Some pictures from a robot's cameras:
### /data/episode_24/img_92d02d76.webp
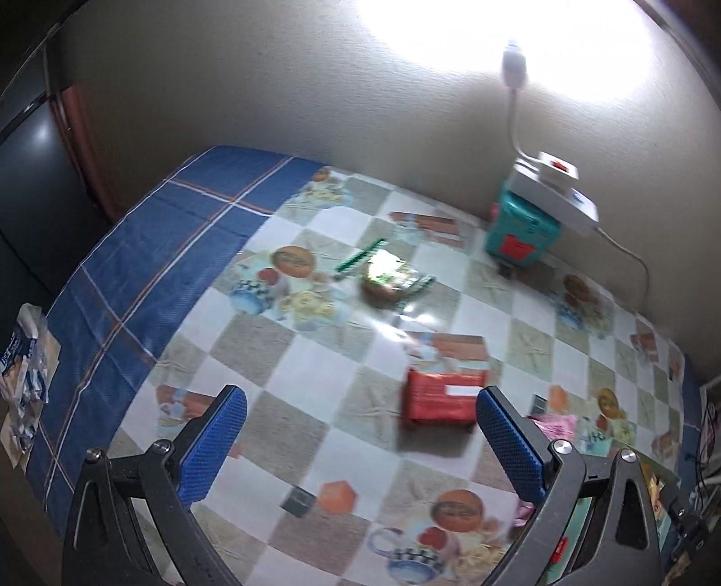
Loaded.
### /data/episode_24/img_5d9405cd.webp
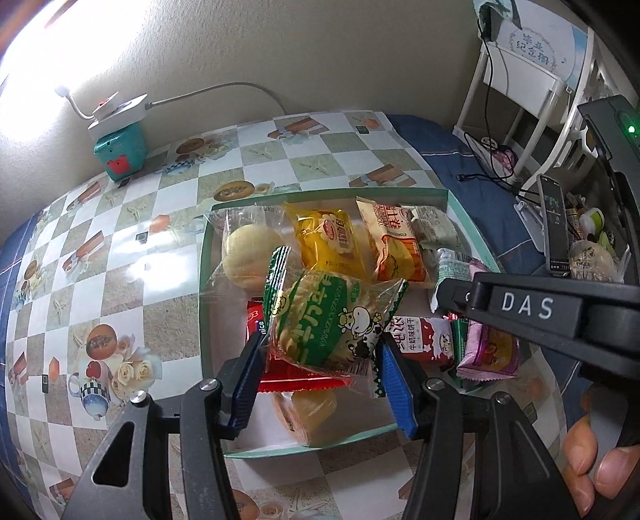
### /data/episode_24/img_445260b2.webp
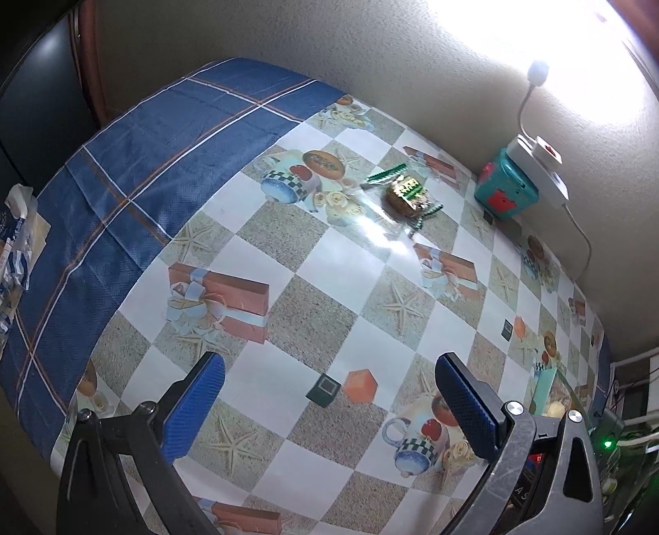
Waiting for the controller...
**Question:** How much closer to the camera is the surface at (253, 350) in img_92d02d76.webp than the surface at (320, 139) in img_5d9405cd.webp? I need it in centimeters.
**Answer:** 12

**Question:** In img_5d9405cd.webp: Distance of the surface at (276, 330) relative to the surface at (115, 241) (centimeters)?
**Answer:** 29

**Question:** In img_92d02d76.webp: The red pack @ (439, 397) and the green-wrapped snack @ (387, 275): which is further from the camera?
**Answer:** green-wrapped snack

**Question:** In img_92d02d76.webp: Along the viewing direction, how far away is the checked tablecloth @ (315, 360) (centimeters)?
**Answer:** 24

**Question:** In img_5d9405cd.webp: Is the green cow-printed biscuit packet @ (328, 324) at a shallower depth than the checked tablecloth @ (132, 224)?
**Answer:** yes

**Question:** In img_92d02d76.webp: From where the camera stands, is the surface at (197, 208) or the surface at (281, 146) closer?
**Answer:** surface at (197, 208)

